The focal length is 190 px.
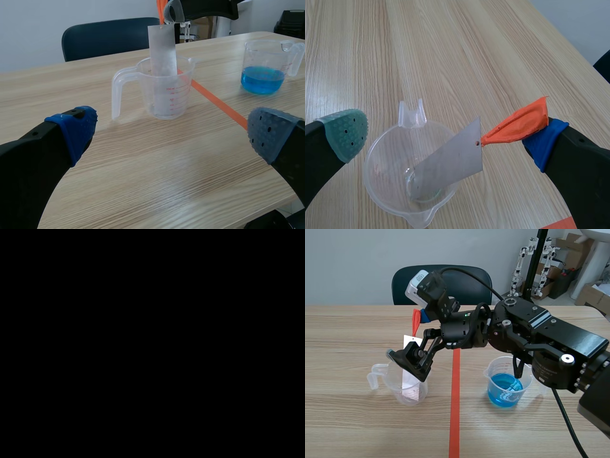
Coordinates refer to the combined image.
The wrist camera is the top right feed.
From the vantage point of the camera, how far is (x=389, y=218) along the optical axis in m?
0.224

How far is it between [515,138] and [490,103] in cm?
23.7

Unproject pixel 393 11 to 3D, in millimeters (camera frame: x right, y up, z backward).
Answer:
(-164, 250, -453)

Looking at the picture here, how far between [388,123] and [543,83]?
29.3cm

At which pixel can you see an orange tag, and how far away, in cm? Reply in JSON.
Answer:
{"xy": [518, 126], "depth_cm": 9.3}

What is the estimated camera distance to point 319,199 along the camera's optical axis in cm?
23.1

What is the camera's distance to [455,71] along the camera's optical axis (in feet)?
1.197

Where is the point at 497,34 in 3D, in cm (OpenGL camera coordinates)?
(8.8, 18.8, -43.9)

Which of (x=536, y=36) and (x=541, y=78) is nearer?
(x=541, y=78)

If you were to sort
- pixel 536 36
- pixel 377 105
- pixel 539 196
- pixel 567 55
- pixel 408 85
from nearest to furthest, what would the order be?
pixel 539 196, pixel 377 105, pixel 408 85, pixel 567 55, pixel 536 36

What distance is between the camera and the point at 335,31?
39.8 cm

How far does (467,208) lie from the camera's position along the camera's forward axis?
0.234 m

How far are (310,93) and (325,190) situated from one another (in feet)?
0.558

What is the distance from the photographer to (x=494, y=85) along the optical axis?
351 millimetres

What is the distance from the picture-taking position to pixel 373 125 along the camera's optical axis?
29.1cm

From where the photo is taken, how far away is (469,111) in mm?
316

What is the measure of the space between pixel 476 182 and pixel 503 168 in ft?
0.145

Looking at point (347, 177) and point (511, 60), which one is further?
point (511, 60)
